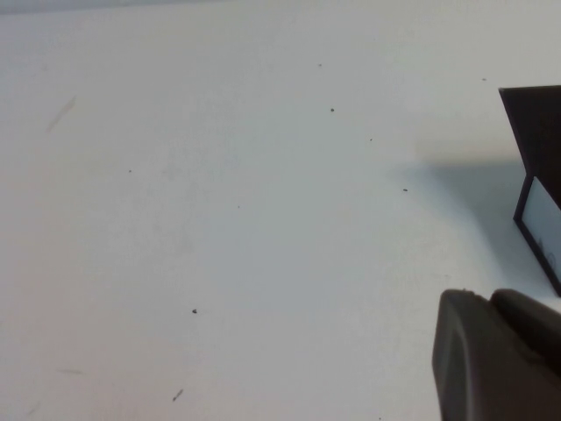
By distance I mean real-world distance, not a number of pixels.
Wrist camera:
I'm wondering how far the point at (268, 267) is from the point at (429, 388).
11.2 centimeters
distance camera the point at (429, 388)
24.8 centimeters
Give me the depth of the point at (376, 195).
35.8 centimeters
Report the depth value at the point at (268, 267).
31.4 centimeters
Identify the one closer to the camera: the point at (195, 297) or the point at (17, 177).
the point at (195, 297)
Could you estimate how far the point at (71, 133) is from the camera?
45.1 centimeters
